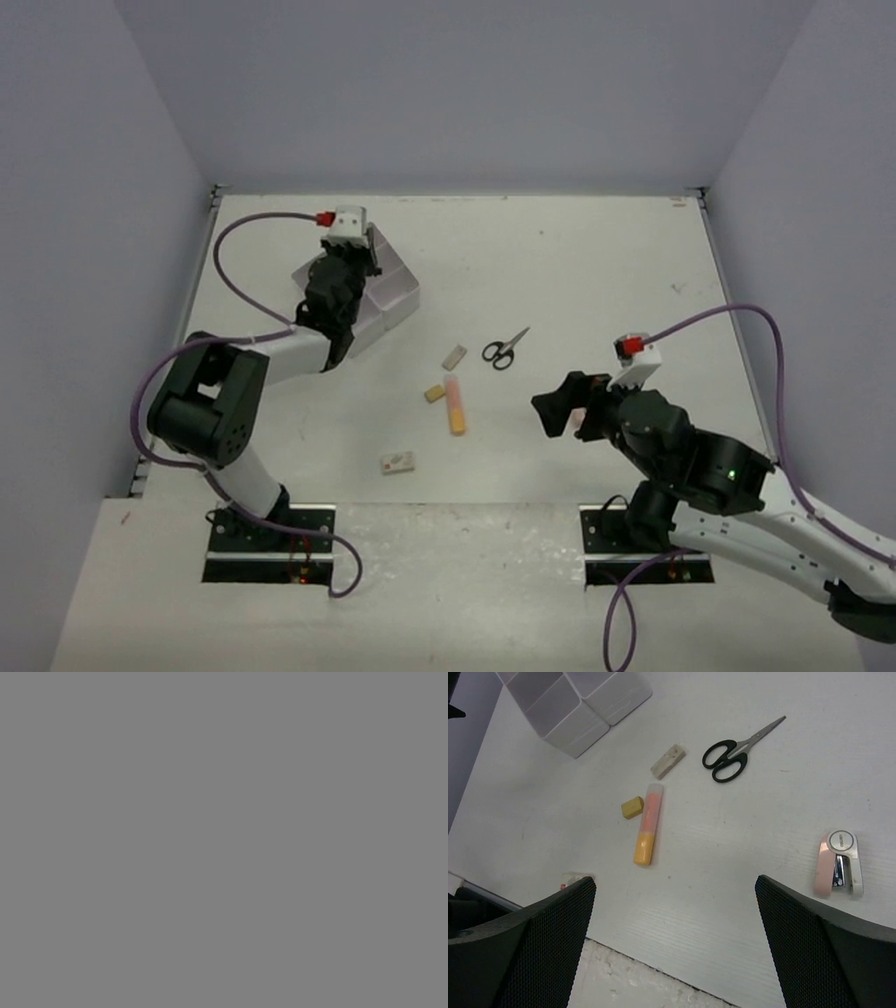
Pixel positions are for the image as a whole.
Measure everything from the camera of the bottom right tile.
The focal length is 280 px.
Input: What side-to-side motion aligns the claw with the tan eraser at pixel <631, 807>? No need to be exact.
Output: 7 cm left
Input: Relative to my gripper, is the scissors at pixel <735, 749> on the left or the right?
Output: right
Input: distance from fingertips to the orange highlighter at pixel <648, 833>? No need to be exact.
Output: 23 cm
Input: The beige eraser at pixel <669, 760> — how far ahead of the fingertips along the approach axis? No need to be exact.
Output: 26 cm
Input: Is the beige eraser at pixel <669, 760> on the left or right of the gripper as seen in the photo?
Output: left
